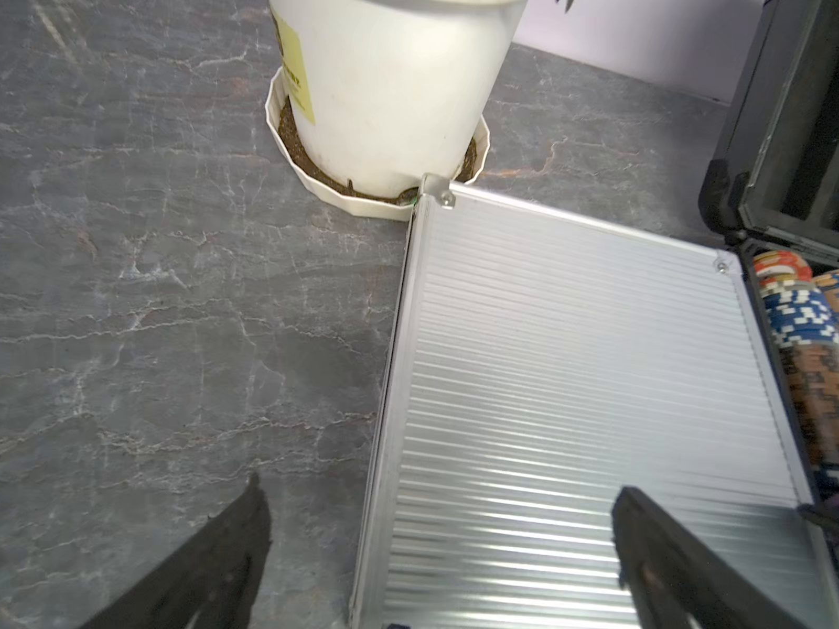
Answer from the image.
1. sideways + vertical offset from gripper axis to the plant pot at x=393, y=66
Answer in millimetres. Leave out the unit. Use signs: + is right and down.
[-19, -109]
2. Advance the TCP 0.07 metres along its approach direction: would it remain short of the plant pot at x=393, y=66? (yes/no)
Yes.
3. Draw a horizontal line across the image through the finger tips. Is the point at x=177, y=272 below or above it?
Above.
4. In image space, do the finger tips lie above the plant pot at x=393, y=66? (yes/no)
No.
